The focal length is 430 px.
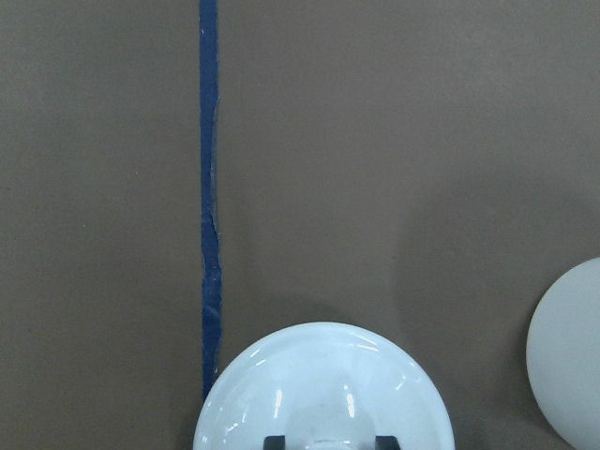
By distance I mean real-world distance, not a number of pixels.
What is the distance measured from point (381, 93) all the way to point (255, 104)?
2.57 inches

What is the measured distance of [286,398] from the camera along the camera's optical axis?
0.612 ft

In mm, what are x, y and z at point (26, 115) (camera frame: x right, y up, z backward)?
(-139, 57, -221)

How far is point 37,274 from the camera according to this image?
8.38 inches

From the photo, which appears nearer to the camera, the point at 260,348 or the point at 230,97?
the point at 260,348

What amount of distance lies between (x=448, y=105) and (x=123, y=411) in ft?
0.727

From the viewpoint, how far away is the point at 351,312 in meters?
0.214

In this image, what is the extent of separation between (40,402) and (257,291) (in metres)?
0.115

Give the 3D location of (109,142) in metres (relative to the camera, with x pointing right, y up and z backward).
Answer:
(-0.097, 0.042, -0.220)

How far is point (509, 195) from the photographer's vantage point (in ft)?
0.726

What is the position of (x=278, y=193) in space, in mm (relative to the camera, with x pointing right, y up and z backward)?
(-11, 17, -219)

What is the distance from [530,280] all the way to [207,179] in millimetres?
169

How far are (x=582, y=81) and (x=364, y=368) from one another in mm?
189

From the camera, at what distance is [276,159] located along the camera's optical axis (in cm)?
22.1

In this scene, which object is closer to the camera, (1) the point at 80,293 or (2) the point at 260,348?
(2) the point at 260,348

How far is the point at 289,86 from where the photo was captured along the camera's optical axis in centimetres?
22.5

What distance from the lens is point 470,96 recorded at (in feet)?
0.743

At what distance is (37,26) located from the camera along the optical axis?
0.226 meters

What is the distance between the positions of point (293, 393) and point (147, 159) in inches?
5.23

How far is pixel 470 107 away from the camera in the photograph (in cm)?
22.6

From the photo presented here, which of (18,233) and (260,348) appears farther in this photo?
(18,233)
